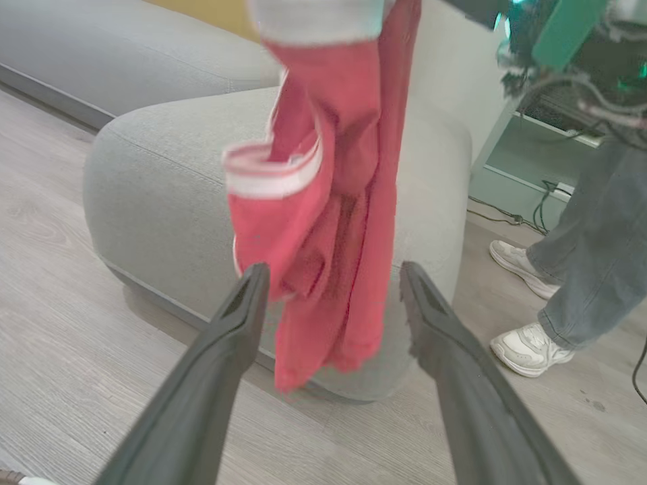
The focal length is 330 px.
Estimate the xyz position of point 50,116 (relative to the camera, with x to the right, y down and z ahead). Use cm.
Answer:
(-94.4, -43.6, 114.5)

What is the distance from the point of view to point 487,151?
156.0cm

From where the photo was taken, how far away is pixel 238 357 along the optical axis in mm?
84

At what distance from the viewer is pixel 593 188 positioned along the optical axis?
0.778 metres

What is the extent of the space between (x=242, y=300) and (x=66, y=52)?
1.315 metres

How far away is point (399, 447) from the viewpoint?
56.7 centimetres

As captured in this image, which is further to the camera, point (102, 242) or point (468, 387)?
point (102, 242)

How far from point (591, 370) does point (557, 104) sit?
116.7 centimetres

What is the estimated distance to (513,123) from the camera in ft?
4.930

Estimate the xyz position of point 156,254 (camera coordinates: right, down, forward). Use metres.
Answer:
(-0.250, 0.018, 0.505)

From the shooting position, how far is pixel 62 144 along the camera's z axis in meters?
1.027

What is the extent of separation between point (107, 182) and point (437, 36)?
1555 millimetres

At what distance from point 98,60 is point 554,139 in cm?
181.8

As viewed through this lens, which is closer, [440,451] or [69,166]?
[440,451]

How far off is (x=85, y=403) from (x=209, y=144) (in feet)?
1.399

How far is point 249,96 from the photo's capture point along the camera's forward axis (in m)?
0.671

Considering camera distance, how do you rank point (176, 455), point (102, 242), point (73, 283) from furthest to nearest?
point (73, 283) > point (102, 242) > point (176, 455)

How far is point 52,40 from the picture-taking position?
3.252 feet

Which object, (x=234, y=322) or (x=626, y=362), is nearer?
(x=234, y=322)

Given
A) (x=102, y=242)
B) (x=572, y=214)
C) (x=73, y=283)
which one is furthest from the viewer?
(x=572, y=214)

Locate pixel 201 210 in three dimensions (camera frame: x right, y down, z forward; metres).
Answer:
(-0.162, -0.043, 0.444)

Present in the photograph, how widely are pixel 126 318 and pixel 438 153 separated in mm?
701

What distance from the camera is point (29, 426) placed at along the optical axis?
460mm
